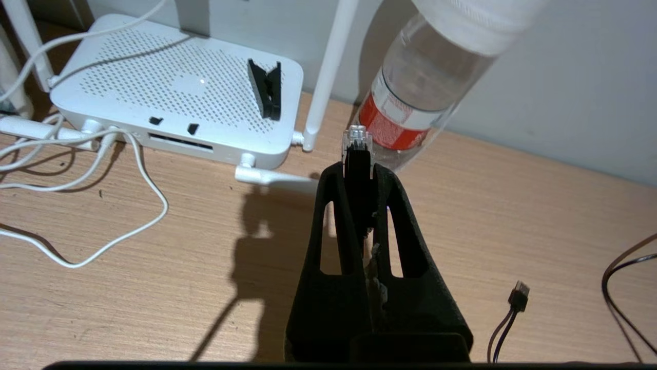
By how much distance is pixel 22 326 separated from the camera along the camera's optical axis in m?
0.232

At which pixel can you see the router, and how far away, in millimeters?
(175, 87), 305 millimeters

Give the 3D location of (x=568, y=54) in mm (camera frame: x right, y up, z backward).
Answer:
(237, 129, -318)

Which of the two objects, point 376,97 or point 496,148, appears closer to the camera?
point 376,97

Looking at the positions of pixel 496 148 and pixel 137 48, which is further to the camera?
pixel 496 148

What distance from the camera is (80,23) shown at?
1.099 ft

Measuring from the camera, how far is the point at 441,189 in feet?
1.224

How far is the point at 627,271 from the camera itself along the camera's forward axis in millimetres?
385

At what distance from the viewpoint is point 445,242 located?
34.3 centimetres

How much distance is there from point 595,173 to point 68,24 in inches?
25.99

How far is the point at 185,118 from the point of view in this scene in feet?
0.962

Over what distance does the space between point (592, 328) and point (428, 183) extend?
22.4 centimetres

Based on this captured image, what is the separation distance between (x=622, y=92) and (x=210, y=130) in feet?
1.421

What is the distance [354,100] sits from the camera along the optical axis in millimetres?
390

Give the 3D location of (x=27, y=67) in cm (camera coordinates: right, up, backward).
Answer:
(-21.7, 8.7, -24.2)

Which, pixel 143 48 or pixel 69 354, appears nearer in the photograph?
pixel 69 354

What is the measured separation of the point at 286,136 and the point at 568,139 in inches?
14.76

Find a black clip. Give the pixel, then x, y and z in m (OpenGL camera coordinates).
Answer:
[266,92], at (-0.056, 0.090, -0.316)

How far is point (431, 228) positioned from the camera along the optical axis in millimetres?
346

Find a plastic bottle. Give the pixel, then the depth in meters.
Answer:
(416,97), 0.244 meters
